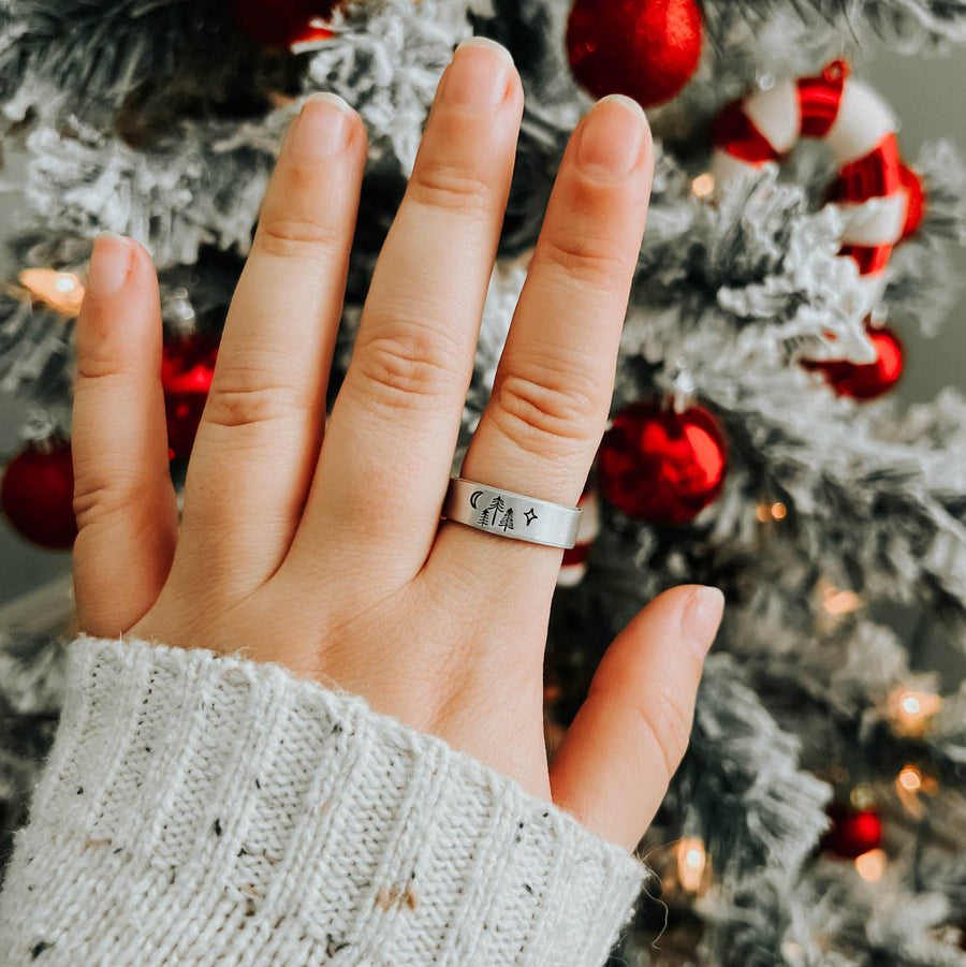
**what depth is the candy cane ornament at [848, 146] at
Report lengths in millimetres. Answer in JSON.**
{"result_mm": 217}

